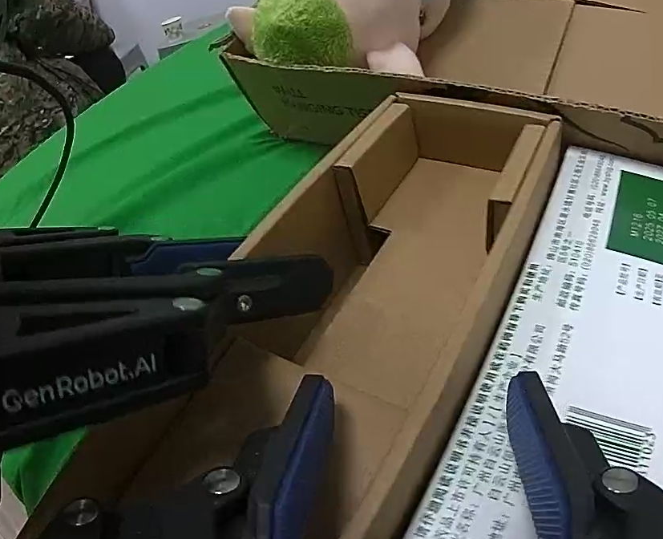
Input: Camera-to-spot at pixel (170, 101) range? I need it in centimeters. Roughly is fine. Digits only.
Output: 43
Input: Camera-to-white carton at (580, 311) range? I need it in centimeters. Roughly is fine. Digits only.
Output: 14
Input: Camera-to-spot at pixel (178, 435) range? I need it in centimeters. Roughly is fine. Digits only.
Output: 14
Input: Camera-to-spot at pixel (207, 523) range? I need it in centimeters. Roughly is fine. Digits only.
Output: 8
Input: Camera-to-spot at pixel (435, 212) range? I need it in centimeters. Roughly is fine. Digits only.
Output: 20
Input: Camera-to-spot at pixel (279, 66) range? I need it in centimeters. Roughly is fine. Digits only.
Output: 26
Input: Find the depth of the spot at pixel (603, 254). I need it in centimeters. Roughly is fine. Digits only.
Output: 15
